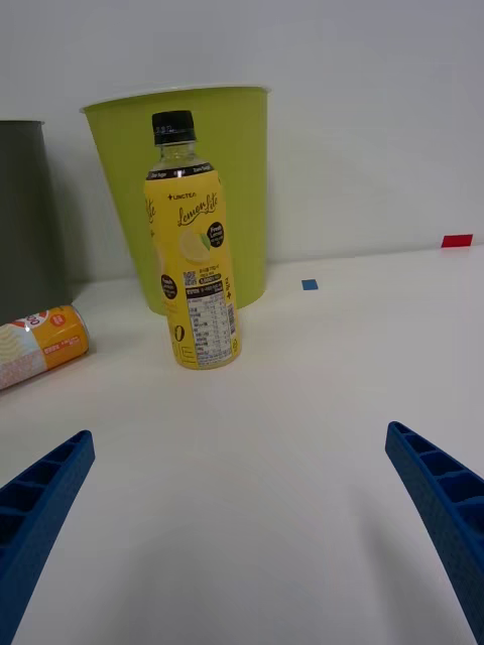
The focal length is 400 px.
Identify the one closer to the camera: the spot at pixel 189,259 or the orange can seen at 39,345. spot at pixel 189,259
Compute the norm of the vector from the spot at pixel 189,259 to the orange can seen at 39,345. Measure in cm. 16.5
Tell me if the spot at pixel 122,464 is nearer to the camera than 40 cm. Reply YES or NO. YES
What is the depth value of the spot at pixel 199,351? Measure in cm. 34.3
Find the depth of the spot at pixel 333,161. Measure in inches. 21.7
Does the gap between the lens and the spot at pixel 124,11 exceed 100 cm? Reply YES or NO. NO
